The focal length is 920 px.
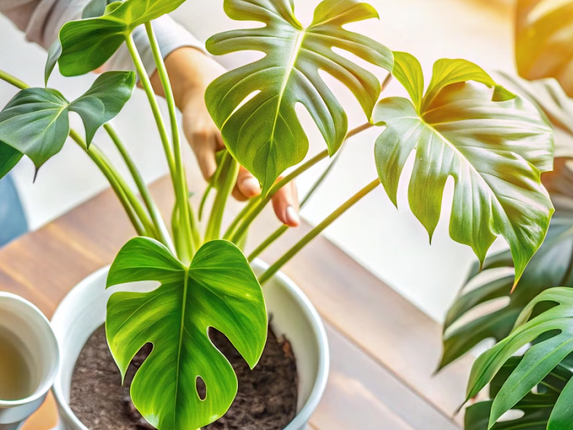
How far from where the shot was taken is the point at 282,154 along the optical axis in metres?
0.58

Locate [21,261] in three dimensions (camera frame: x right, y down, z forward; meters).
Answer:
(-0.31, 0.05, 1.06)

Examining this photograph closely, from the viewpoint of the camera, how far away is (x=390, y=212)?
2.08 meters

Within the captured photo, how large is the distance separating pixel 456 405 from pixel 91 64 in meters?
0.54

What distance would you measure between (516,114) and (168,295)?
0.91ft

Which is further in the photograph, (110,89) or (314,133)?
(314,133)

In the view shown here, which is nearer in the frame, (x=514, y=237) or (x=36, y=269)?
(x=514, y=237)

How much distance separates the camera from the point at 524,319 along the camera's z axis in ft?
2.38

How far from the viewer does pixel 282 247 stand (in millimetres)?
1106

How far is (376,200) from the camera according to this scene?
2.10m

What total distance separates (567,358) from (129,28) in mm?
436

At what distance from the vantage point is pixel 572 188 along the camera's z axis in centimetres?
100

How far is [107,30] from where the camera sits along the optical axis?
67 cm

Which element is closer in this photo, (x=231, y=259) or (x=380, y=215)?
(x=231, y=259)

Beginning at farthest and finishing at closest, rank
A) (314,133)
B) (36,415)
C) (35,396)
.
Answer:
(314,133) > (36,415) > (35,396)

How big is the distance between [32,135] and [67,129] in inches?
1.2

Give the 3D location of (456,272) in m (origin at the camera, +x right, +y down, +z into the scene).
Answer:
(0.34, 0.12, 1.95)

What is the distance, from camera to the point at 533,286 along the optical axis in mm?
915

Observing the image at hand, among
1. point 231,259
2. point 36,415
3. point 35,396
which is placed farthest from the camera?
point 36,415

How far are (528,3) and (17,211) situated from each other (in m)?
0.74

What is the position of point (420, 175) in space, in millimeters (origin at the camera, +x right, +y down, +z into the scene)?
(85, -25, 609)

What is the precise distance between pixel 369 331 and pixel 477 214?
0.46 m

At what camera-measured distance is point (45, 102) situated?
25.0 inches
